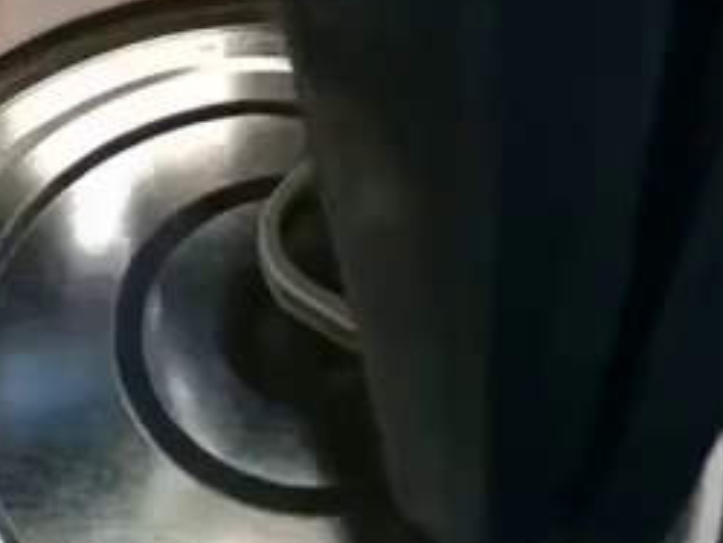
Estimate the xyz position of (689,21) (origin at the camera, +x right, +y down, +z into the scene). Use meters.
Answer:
(0.015, -0.012, 0.048)

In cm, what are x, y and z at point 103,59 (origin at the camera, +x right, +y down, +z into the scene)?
(-2.6, -2.1, 9.2)

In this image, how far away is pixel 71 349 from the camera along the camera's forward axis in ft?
0.26

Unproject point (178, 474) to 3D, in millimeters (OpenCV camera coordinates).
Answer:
(-15, 16, 75)

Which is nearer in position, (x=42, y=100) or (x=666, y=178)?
(x=666, y=178)

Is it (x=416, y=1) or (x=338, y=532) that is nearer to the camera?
(x=416, y=1)

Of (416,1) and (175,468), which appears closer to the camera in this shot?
(416,1)

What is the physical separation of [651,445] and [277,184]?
0.142ft

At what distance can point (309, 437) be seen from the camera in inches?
3.04

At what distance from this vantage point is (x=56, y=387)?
0.251ft

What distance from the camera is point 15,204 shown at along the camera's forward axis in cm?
8.3

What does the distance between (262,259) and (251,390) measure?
12mm

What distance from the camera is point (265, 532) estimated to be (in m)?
0.07

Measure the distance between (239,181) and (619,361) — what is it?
0.04 metres

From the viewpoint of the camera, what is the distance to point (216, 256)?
84mm

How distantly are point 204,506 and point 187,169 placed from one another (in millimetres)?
32

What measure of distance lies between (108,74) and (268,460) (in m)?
0.04

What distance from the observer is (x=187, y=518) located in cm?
7.3

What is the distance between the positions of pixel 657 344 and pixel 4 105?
0.06 metres

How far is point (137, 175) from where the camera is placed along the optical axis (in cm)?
8.7

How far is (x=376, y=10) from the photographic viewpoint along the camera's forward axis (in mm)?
53
